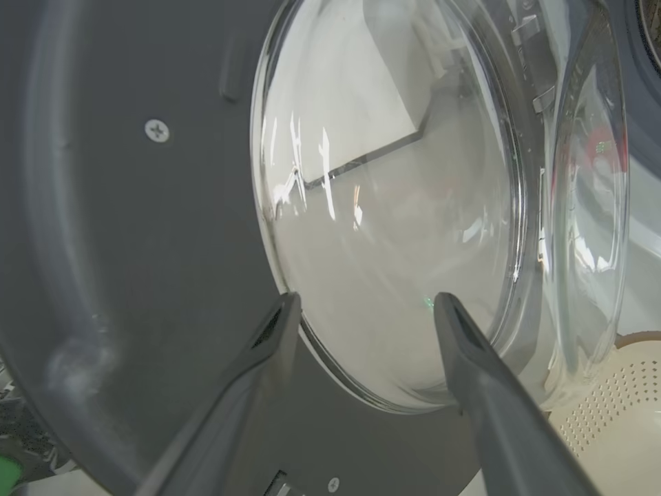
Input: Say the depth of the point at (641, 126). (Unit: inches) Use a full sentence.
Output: The camera is separated from the point at (641, 126) by 11.9 inches.
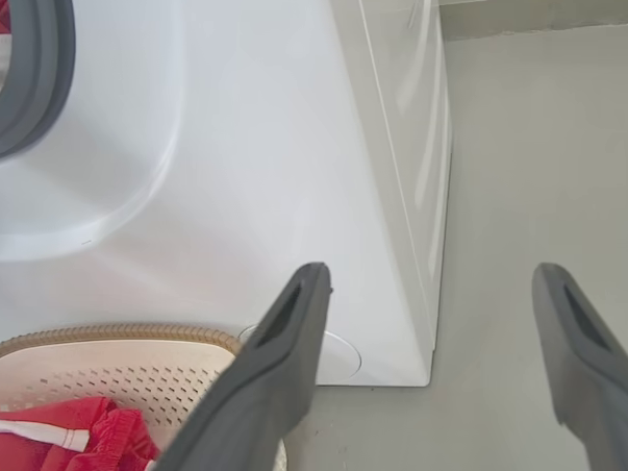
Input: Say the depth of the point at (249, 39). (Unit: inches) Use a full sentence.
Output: The camera is separated from the point at (249, 39) by 10.2 inches.
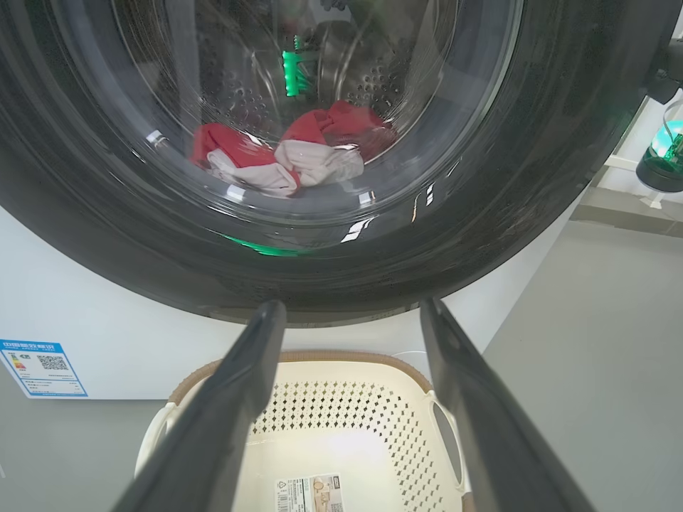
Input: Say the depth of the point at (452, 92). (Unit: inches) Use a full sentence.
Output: The camera is separated from the point at (452, 92) by 12.0 inches.
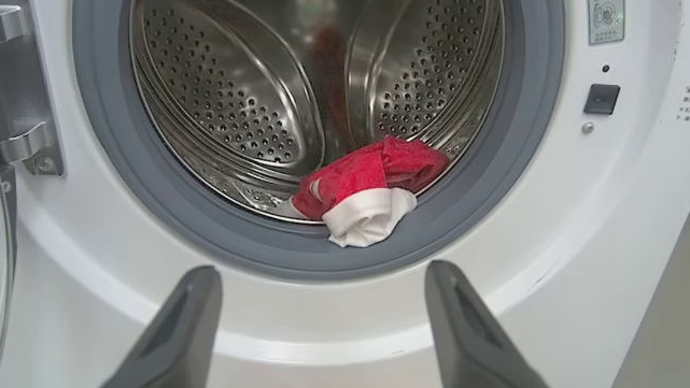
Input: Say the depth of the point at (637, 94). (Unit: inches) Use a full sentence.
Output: The camera is separated from the point at (637, 94) by 15.3 inches.
